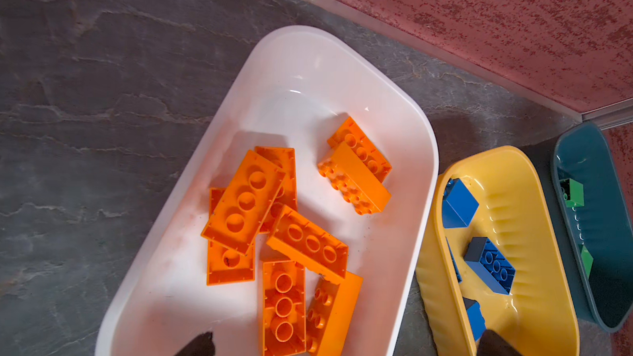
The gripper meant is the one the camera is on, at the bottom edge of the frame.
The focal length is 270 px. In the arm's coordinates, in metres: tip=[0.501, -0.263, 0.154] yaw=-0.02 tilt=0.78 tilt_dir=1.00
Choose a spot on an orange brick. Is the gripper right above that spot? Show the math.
Orange brick: at (243, 206)
Where the gripper would land: (269, 294)
Error right in the picture ≈ -0.022 m
Error up in the picture ≈ 0.060 m
Picture right, in the arm's axes = (cos(yaw), sin(yaw)) = (cos(-0.02), sin(-0.02)) = (1.000, -0.020)
Picture up, in the arm's axes = (-sin(yaw), cos(yaw)) = (0.020, 1.000)
Move = error right × picture right + error up × picture up = -0.022 × (1.000, -0.020) + 0.060 × (0.020, 1.000) = (-0.021, 0.060) m
Goal = tip + move = (0.501, -0.263) + (-0.021, 0.060) = (0.480, -0.203) m
Distance to move = √((-0.021)² + 0.060²) = 0.064 m
Lined up (within 0.02 m)? 0.064 ≥ 0.02, so no
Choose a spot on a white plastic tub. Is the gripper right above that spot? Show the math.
White plastic tub: at (304, 80)
Where the gripper would land: (269, 294)
Error right in the picture ≈ 0.021 m
Error up in the picture ≈ 0.162 m
Picture right, in the arm's axes = (cos(yaw), sin(yaw)) = (cos(-0.02), sin(-0.02)) = (1.000, -0.020)
Picture up, in the arm's axes = (-sin(yaw), cos(yaw)) = (0.020, 1.000)
Move = error right × picture right + error up × picture up = 0.021 × (1.000, -0.020) + 0.162 × (0.020, 1.000) = (0.024, 0.162) m
Goal = tip + move = (0.501, -0.263) + (0.024, 0.162) = (0.525, -0.101) m
Distance to move = √(0.024² + 0.162²) = 0.164 m
Lined up (within 0.02 m)? 0.164 ≥ 0.02, so no
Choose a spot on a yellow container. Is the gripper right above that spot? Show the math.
Yellow container: at (532, 317)
Where the gripper would land: (269, 294)
Error right in the picture ≈ 0.321 m
Error up in the picture ≈ -0.051 m
Picture right, in the arm's axes = (cos(yaw), sin(yaw)) = (cos(-0.02), sin(-0.02)) = (1.000, -0.020)
Picture up, in the arm's axes = (-sin(yaw), cos(yaw)) = (0.020, 1.000)
Move = error right × picture right + error up × picture up = 0.321 × (1.000, -0.020) + (-0.051) × (0.020, 1.000) = (0.320, -0.057) m
Goal = tip + move = (0.501, -0.263) + (0.320, -0.057) = (0.821, -0.320) m
Distance to move = √(0.320² + (-0.057)²) = 0.325 m
Lined up (within 0.02 m)? 0.325 ≥ 0.02, so no
